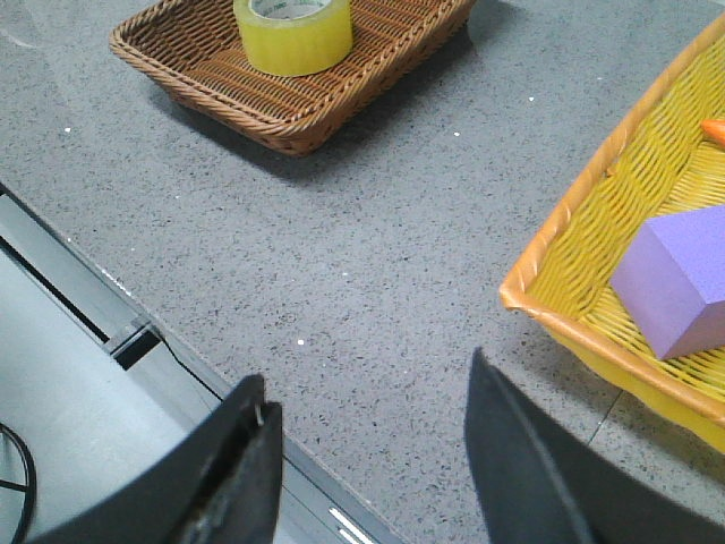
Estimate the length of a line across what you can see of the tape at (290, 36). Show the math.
Actual size ≈ 10.5 cm
Opposite edges: (241, 37), (351, 37)
Size in pixels = 351 − 241 = 110 px
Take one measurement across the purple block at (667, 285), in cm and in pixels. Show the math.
Actual size ≈ 8.1 cm
Opposite edges: (667, 215), (667, 357)
Size in pixels = 357 − 215 = 142 px
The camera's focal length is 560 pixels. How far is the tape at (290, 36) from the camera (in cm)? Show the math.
Distance from the camera = focal length × actual size / size in pixels = 560 × 10.5 / 110 = 53.5 cm
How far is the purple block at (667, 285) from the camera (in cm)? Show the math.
Distance from the camera = focal length × actual size / size in pixels = 560 × 8.1 / 142 = 31.9 cm
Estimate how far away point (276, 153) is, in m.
0.496
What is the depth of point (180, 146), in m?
0.511
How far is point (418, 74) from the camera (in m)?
0.555
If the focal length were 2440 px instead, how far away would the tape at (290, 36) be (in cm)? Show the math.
Distance from the camera = focal length × actual size / size in pixels = 2440 × 10.5 / 110 = 232.9 cm
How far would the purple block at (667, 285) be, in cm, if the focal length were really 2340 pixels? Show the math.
Distance from the camera = focal length × actual size / size in pixels = 2340 × 8.1 / 142 = 133.5 cm
